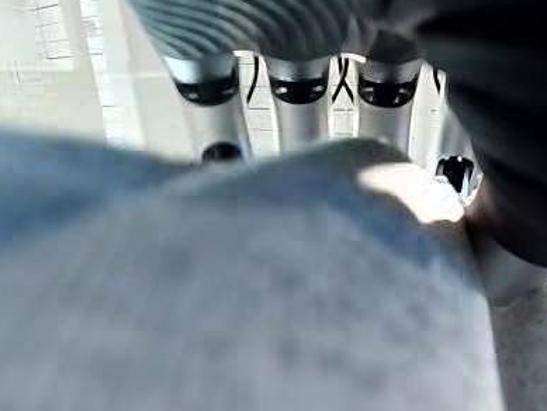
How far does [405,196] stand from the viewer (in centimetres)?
10.7

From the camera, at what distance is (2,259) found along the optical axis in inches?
3.19

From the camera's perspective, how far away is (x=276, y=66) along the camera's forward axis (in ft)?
0.391

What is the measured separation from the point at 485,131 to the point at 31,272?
0.079 m

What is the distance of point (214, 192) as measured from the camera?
0.312 ft

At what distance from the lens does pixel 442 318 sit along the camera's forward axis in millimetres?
81

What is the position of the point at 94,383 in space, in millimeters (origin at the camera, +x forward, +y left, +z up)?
(66, 25, -26)

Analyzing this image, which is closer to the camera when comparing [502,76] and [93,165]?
[502,76]

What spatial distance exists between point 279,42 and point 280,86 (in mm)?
33

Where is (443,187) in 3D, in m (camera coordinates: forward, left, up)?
(0.118, -0.047, 0.005)

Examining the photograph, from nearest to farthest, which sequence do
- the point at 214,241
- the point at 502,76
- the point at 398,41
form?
the point at 502,76 < the point at 214,241 < the point at 398,41

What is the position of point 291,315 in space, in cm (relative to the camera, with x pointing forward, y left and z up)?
(7.6, -0.3, -1.9)

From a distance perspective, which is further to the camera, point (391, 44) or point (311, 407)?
point (391, 44)

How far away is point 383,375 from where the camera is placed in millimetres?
69

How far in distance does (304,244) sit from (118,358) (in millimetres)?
38

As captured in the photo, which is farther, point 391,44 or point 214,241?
point 391,44

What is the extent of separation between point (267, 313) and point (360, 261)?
0.023 metres

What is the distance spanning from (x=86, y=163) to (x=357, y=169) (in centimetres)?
6.1

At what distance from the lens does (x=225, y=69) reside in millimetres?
120

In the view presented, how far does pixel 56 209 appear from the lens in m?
0.090

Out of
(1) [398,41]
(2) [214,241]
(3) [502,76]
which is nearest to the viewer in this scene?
(3) [502,76]

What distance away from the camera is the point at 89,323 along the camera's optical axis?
73 mm

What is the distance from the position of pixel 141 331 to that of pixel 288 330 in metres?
0.023
